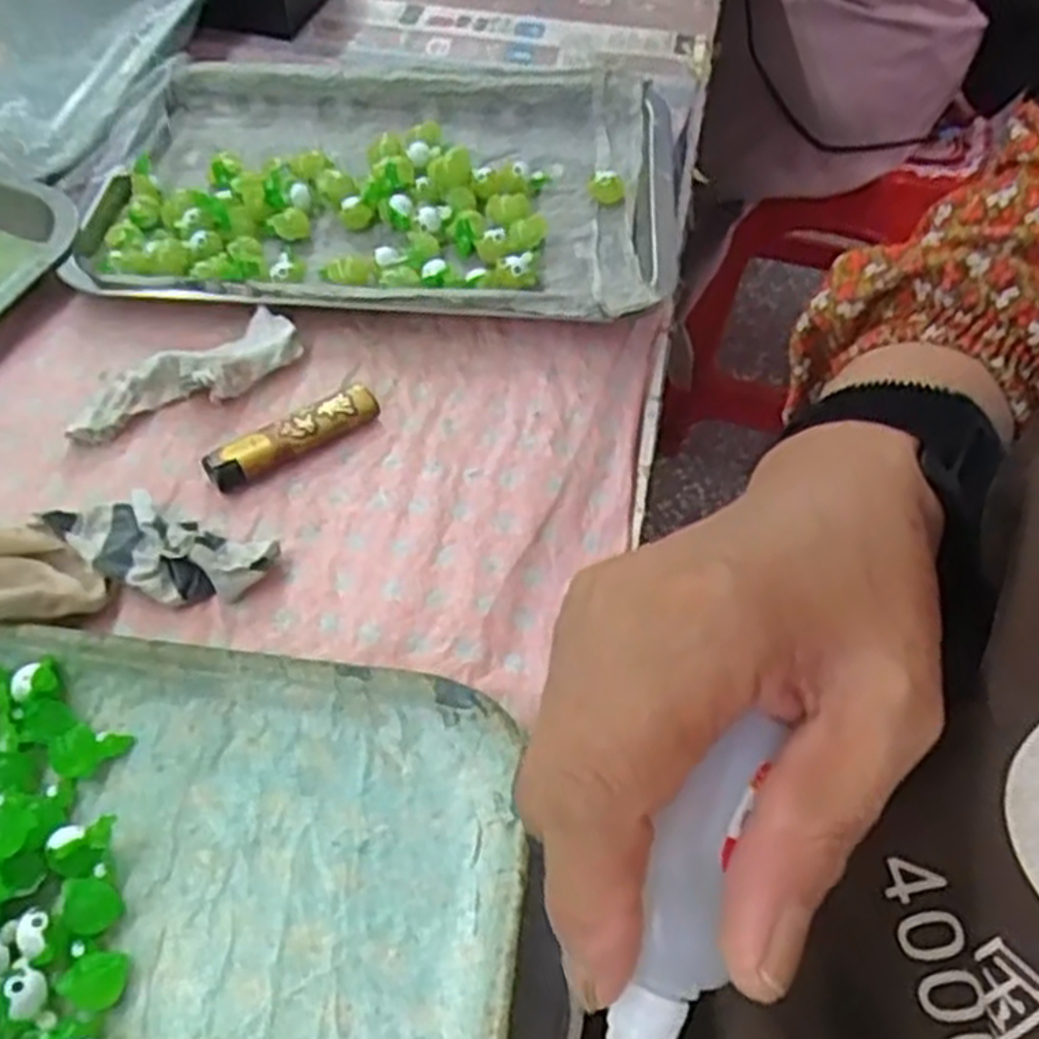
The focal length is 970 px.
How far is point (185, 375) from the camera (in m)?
0.433
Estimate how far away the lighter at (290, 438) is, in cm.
42.5
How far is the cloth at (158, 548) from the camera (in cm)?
38.3
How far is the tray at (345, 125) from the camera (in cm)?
53.2
